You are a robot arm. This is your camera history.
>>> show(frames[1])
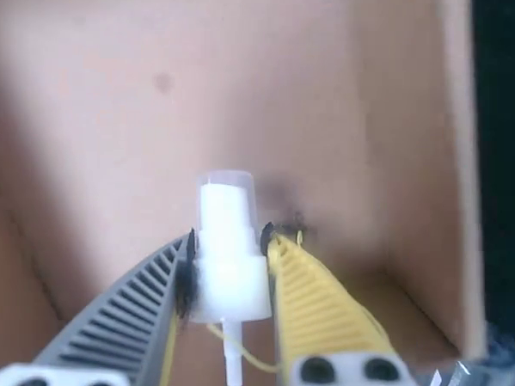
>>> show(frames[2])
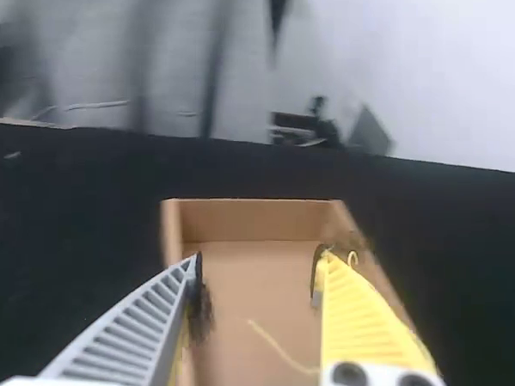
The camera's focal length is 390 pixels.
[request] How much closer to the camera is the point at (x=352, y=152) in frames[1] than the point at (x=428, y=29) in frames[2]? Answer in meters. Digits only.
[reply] 1.104
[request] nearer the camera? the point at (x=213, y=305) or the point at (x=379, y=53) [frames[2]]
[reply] point at (x=213, y=305)
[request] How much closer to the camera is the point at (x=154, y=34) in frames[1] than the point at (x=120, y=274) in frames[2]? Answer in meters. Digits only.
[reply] 0.176
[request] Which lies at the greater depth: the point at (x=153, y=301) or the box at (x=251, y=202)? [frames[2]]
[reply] box at (x=251, y=202)
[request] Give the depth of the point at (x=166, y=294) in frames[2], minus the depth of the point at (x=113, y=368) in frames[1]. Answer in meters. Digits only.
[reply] 0.028
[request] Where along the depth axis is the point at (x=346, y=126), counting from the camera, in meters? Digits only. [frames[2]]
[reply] 1.837
